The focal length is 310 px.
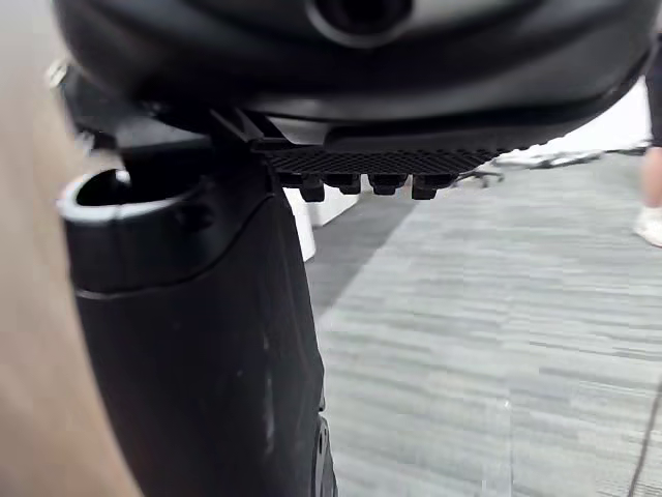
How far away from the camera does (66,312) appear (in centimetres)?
19.8

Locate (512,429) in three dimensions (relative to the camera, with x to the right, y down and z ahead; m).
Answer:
(0.439, 0.439, 0.782)

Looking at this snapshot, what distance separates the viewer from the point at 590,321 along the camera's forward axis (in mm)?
1105

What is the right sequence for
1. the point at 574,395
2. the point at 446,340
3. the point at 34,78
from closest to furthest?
the point at 34,78 < the point at 574,395 < the point at 446,340

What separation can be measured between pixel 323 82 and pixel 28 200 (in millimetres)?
212

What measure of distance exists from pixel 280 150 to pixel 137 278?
1.43 inches

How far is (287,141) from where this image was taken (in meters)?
0.060

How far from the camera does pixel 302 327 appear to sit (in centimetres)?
7.2

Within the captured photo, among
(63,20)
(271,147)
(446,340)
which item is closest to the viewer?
(63,20)

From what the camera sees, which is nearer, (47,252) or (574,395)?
(47,252)

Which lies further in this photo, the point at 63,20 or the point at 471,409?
the point at 471,409

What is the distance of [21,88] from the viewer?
15.6 centimetres

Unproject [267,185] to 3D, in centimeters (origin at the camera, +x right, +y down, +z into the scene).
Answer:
(-1.4, -1.4, 6.2)

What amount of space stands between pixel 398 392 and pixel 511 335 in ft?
1.555

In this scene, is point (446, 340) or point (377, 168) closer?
point (377, 168)

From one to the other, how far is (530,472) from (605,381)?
15.48 inches

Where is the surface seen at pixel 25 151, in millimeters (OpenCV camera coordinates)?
(-169, -56, 165)

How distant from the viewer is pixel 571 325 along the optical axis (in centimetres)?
110.4

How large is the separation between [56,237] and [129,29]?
0.200 meters

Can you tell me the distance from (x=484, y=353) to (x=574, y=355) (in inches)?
10.22

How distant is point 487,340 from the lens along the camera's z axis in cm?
110.4

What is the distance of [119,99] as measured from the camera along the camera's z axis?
49 millimetres

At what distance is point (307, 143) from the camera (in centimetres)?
6.1
